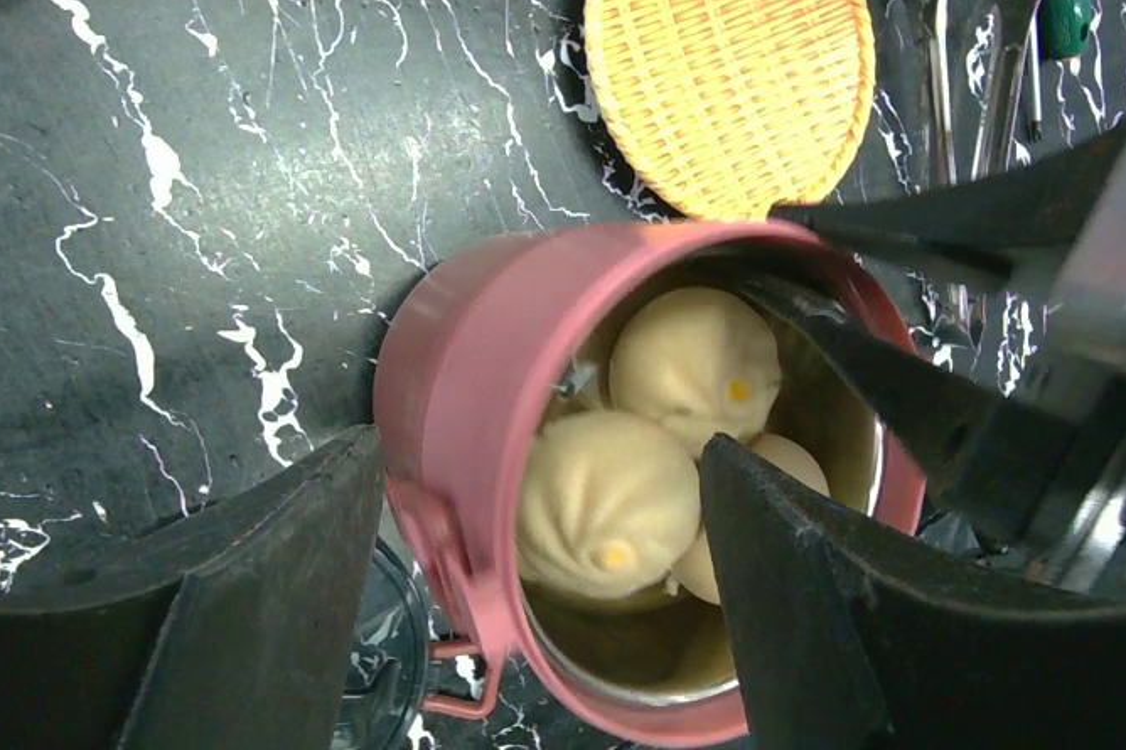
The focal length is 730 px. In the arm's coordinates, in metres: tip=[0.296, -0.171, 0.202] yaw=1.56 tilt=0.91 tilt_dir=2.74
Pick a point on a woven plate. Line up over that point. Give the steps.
Woven plate: at (729, 42)
Where the gripper would land: (482, 417)
Offset right in the picture ≈ 0.187 m
Offset up in the picture ≈ 0.163 m
Picture right, in the arm's axes = (cos(yaw), sin(yaw)) = (cos(1.56), sin(1.56)) = (0.011, 1.000)
Picture up, in the arm's axes = (-sin(yaw), cos(yaw)) = (-1.000, 0.011)
Move = offset right · picture right + offset up · picture up = 0.187 · (0.011, 1.000) + 0.163 · (-1.000, 0.011) = (-0.161, 0.189) m
Goal = tip + move = (0.296, -0.171) + (-0.161, 0.189) = (0.135, 0.018) m
Distance to move = √((-0.161)² + 0.189²) = 0.248 m
Lined up before moving (within 0.02 m)? 0.248 ≥ 0.02, so no
